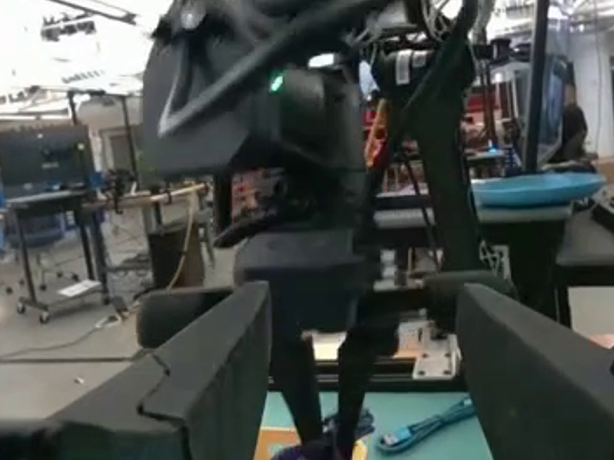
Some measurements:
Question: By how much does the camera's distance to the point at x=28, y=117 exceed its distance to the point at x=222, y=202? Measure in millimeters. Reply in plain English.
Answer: Along the viewing axis, the point at x=28, y=117 lies beyond the point at x=222, y=202 by 5108 mm.

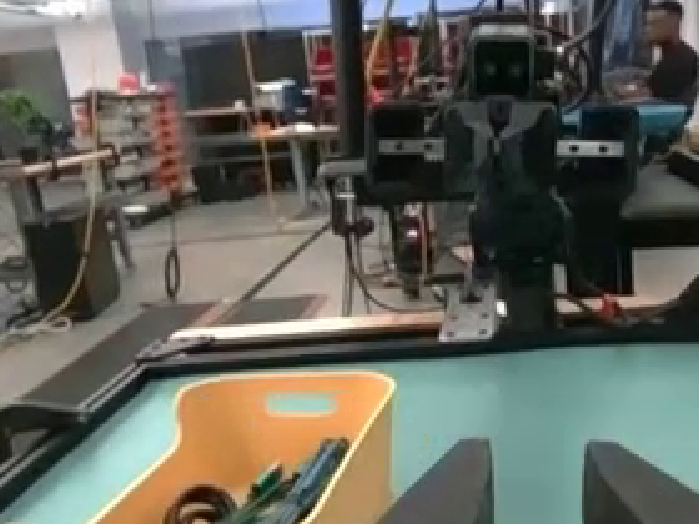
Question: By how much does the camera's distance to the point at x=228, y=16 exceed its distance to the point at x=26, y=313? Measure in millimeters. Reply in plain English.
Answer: Along the viewing axis, the point at x=228, y=16 lies beyond the point at x=26, y=313 by 1166 mm.

